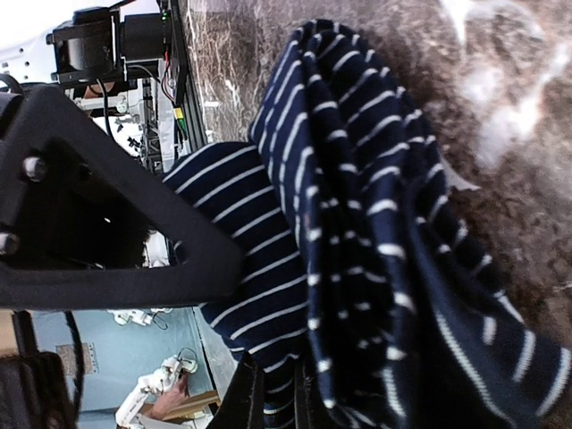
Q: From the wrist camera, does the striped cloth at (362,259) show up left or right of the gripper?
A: Right.
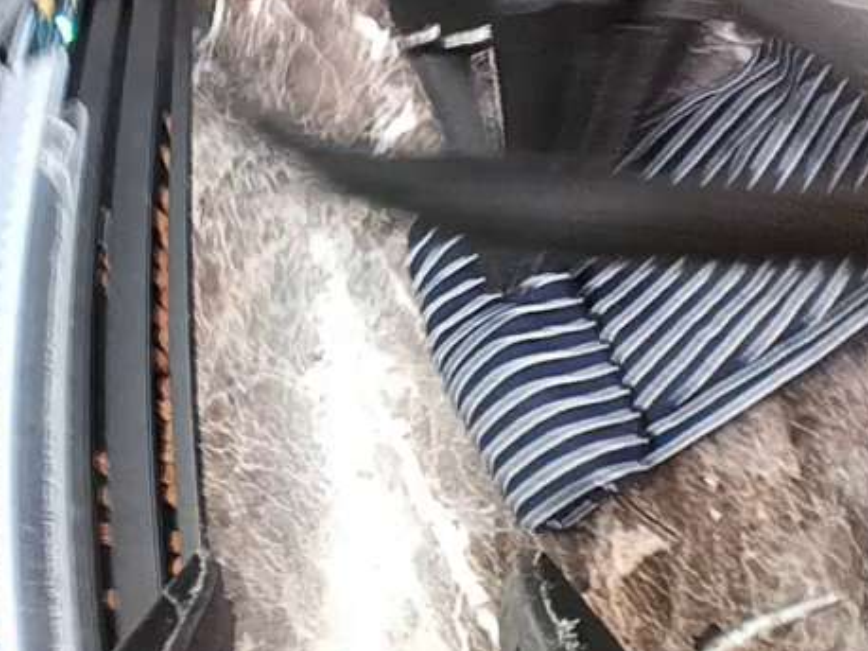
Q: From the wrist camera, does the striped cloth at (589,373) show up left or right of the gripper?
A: Right.
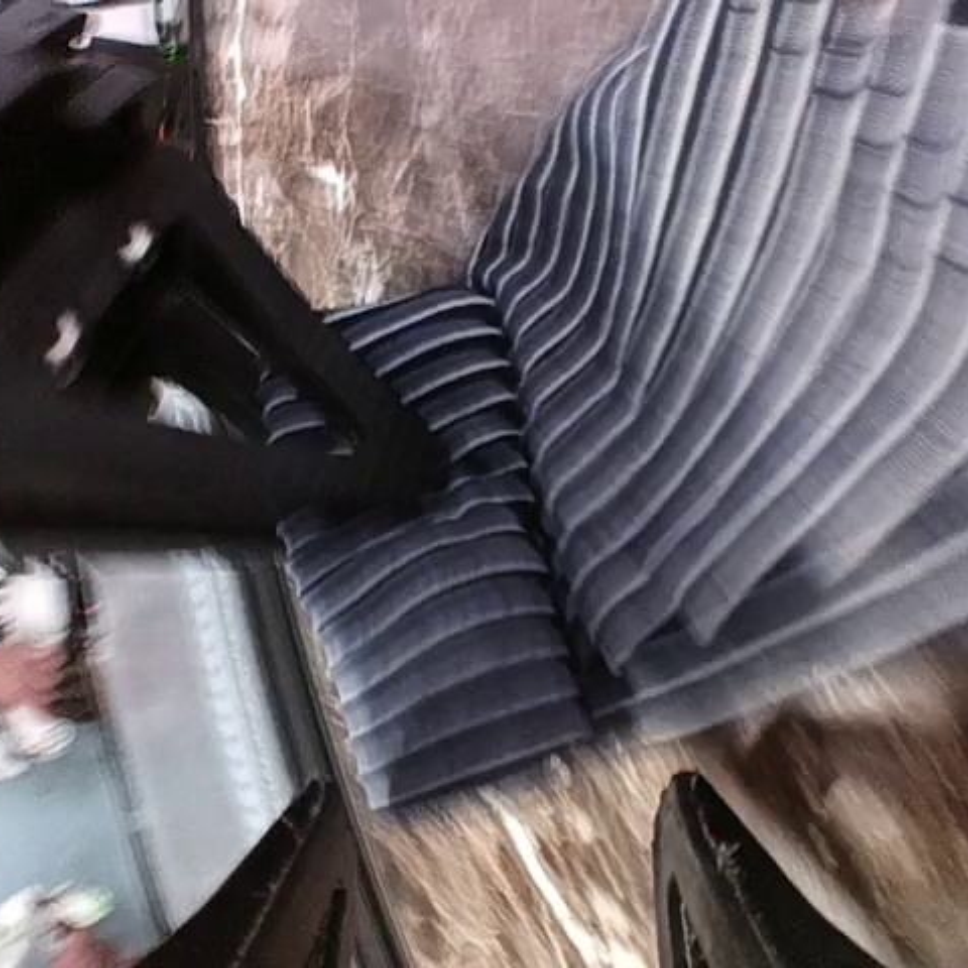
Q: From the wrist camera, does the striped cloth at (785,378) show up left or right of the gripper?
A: Right.
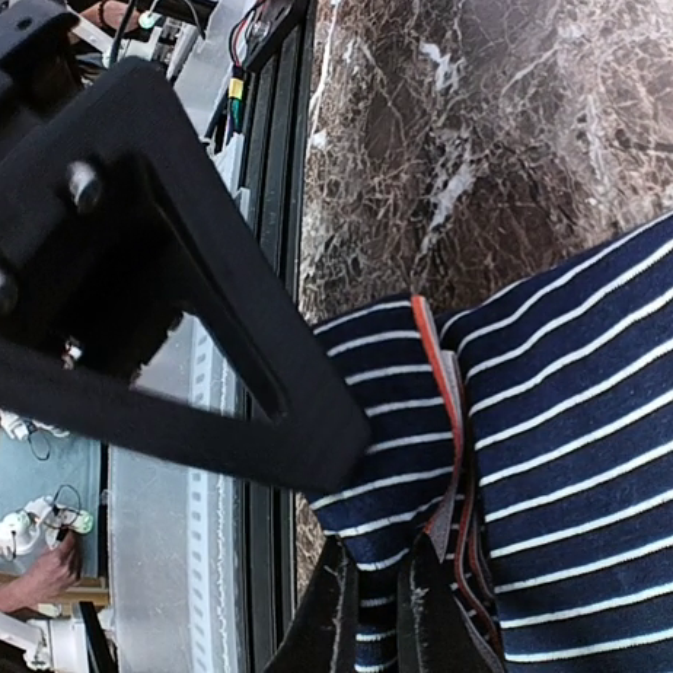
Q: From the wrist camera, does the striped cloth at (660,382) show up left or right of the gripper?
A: Right.
